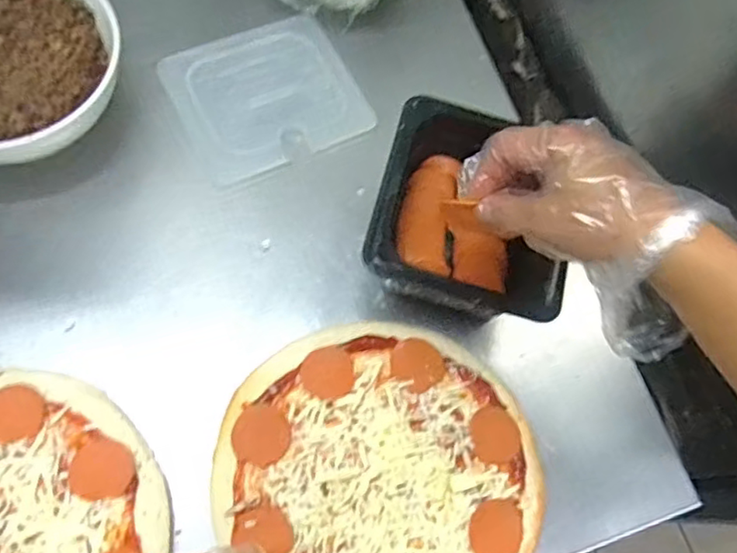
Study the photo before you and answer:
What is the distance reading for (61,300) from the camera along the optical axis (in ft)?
1.761

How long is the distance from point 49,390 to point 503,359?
15.10 inches

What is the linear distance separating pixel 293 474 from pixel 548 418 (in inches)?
9.17

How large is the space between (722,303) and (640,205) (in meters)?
0.068

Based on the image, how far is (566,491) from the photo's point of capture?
20.86 inches

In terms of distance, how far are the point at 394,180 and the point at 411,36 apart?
0.823 feet

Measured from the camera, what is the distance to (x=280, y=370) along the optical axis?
20.07 inches

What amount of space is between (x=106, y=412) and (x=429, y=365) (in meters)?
0.263

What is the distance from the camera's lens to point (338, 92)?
24.68 inches

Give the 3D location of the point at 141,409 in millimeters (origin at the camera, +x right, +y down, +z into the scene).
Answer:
(-188, 111, 510)

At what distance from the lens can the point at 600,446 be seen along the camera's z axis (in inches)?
21.55

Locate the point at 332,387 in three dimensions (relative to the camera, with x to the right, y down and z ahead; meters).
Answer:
(-0.029, 0.091, 0.505)

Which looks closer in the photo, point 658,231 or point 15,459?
point 658,231

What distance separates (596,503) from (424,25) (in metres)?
0.515

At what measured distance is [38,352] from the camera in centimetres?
50.9

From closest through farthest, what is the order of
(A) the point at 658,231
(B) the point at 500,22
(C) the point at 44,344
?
(A) the point at 658,231, (C) the point at 44,344, (B) the point at 500,22

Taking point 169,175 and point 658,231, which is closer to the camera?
point 658,231

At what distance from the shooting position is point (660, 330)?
0.402 m

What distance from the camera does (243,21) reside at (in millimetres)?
706

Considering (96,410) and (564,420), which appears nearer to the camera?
(96,410)

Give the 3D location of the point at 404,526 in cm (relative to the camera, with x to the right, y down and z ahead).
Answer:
(2.7, 19.1, 46.9)

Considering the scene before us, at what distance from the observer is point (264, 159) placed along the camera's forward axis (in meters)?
0.592

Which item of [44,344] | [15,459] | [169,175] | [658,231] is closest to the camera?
[658,231]
